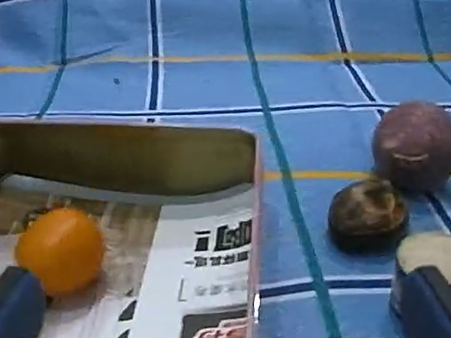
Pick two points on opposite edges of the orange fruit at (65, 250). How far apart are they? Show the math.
True span ≈ 3.9 cm
Opposite edges: (34, 216), (96, 283)
Span in pixels = sqrt((96 - 34)^2 + (283 - 216)^2) = 91 px
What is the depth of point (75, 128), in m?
0.250
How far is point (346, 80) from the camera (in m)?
0.384
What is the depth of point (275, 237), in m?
0.243
